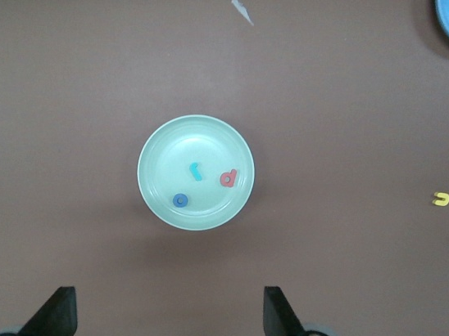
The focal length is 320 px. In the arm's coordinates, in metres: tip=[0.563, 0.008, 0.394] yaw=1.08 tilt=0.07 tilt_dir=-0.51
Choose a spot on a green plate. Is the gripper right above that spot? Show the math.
Green plate: pixel (197, 162)
Going straight down, the gripper lands at: (185, 173)
Error right in the image ≈ 0.020 m
Error up in the image ≈ 0.020 m
Image right, in the arm's axes = (cos(yaw), sin(yaw)) = (cos(1.08), sin(1.08)) = (0.471, 0.882)
Image up, in the arm's axes = (-sin(yaw), cos(yaw)) = (-0.882, 0.471)
Move = error right × image right + error up × image up = 0.020 × (0.471, 0.882) + 0.020 × (-0.882, 0.471) = (-0.008, 0.027) m
Target = tip + move = (0.563, 0.008) + (-0.008, 0.027) = (0.555, 0.035) m
Length of the move = √((-0.008)² + 0.027²) = 0.028 m
Lined up (within 0.02 m)? 0.028 ≥ 0.02, so no
